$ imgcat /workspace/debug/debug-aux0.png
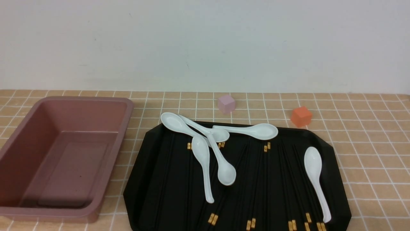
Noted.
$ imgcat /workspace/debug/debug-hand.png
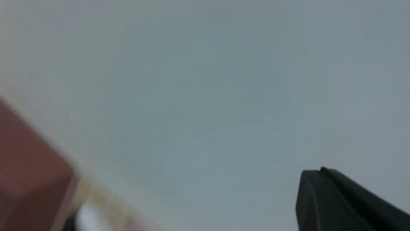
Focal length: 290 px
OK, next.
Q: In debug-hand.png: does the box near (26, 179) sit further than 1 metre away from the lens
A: no
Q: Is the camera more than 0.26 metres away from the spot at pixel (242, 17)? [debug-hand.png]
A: yes
